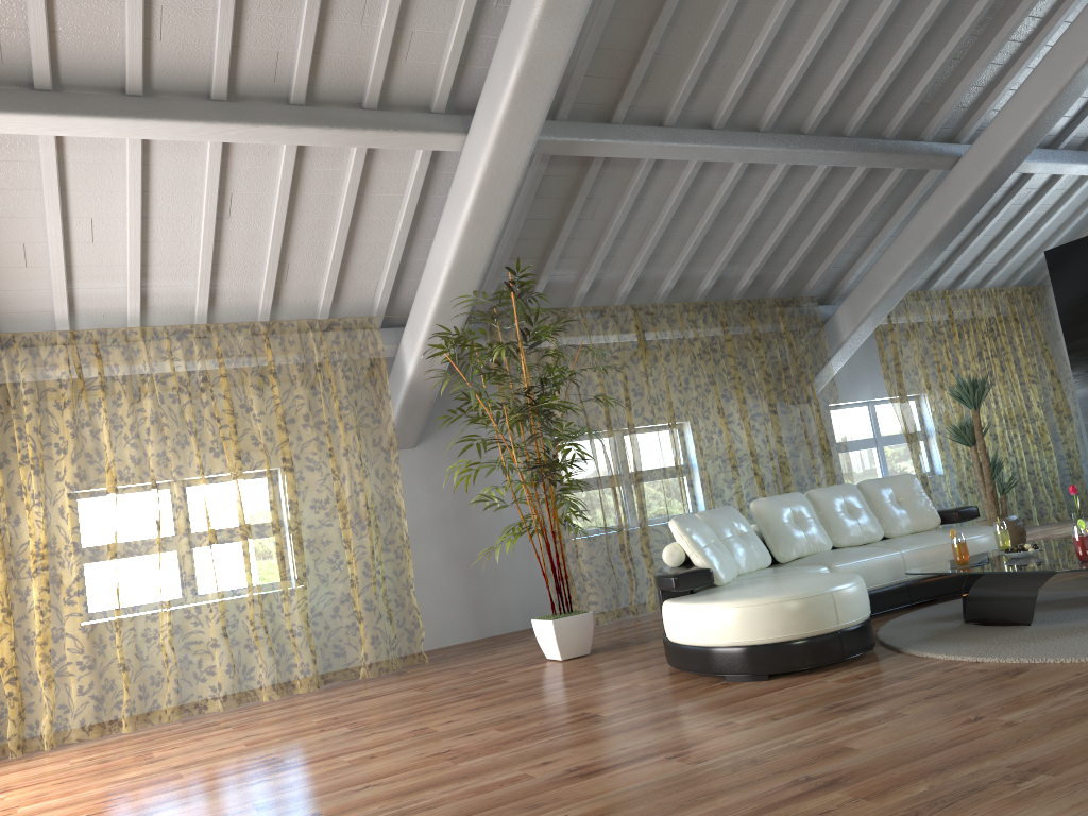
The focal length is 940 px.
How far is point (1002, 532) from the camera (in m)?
5.171
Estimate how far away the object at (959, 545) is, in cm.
486.9
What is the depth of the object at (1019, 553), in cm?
482.5
